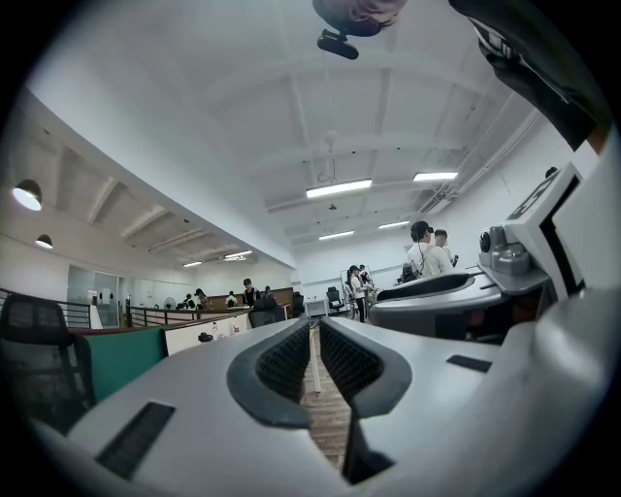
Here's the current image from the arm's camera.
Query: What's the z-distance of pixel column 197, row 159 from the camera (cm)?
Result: 141.1 cm.
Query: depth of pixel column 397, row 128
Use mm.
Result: 2104 mm.
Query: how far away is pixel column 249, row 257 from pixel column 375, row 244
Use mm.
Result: 5172 mm.
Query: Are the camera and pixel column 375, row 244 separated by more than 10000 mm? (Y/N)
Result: N.
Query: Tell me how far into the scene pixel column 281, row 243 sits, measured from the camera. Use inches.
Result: 178.2 in.
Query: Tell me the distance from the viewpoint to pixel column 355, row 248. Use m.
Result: 5.739 m.
